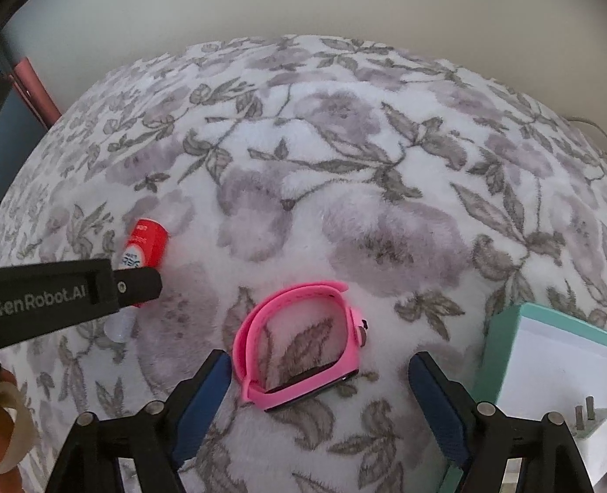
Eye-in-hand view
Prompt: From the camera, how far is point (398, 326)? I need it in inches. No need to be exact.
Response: I'd estimate 5 inches.

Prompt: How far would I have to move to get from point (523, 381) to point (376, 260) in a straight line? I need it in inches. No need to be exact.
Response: Around 4 inches, point to point.

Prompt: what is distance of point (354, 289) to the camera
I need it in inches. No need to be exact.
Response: It's about 5 inches away.

